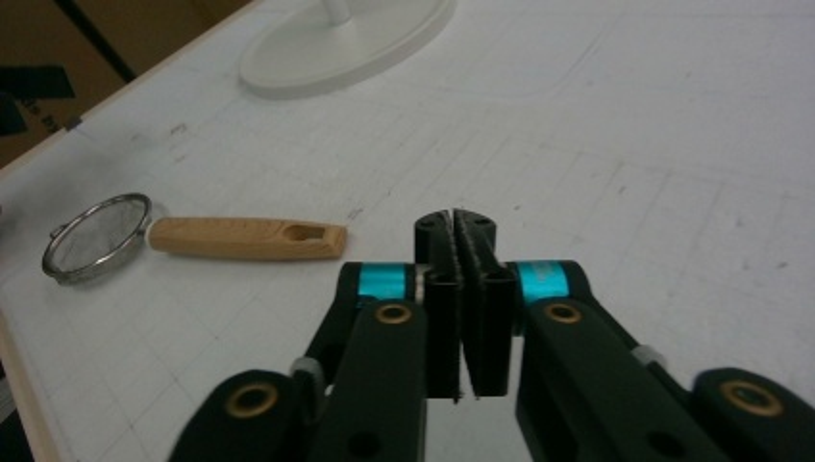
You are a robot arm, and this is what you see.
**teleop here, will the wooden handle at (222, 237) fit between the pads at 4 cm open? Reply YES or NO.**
YES

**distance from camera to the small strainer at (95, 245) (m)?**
0.283 m

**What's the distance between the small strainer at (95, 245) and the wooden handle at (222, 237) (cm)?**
13.5 cm

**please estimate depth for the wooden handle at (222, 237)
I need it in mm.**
215 mm

